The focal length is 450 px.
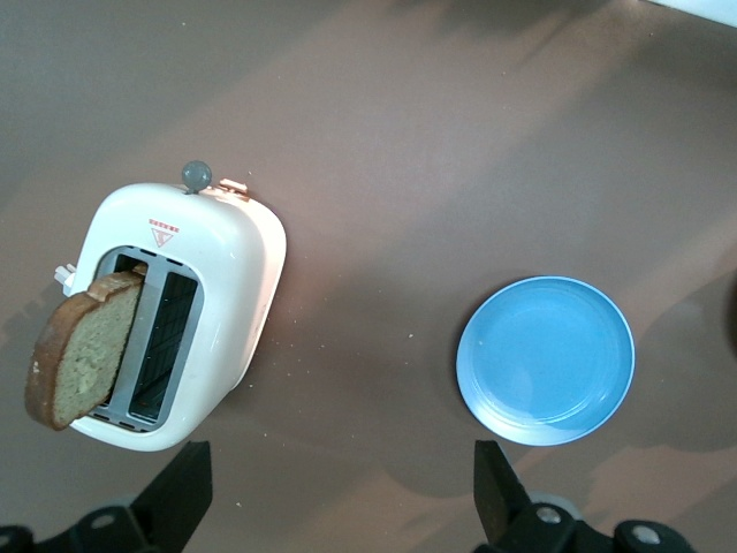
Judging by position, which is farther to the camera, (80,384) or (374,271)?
(374,271)

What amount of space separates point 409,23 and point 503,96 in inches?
5.00

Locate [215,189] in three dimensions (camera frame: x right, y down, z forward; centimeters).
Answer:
(-15.5, -9.1, 44.0)

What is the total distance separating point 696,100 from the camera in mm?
479

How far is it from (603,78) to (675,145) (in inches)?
4.29

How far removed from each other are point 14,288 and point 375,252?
0.428 meters

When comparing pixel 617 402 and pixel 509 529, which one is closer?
pixel 509 529

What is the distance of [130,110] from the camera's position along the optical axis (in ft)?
1.602

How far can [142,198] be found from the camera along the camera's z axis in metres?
0.342

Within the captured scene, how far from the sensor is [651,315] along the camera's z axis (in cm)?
51.7

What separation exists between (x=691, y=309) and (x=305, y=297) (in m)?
0.449

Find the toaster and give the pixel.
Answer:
[184, 311]

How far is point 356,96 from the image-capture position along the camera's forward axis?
0.483 meters

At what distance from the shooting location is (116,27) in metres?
0.476

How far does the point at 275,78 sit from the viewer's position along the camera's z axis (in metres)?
0.482

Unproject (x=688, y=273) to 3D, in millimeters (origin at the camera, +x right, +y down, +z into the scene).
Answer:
(363, -9, 509)

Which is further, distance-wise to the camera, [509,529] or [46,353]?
[46,353]

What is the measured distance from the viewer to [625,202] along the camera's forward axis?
1.631 ft
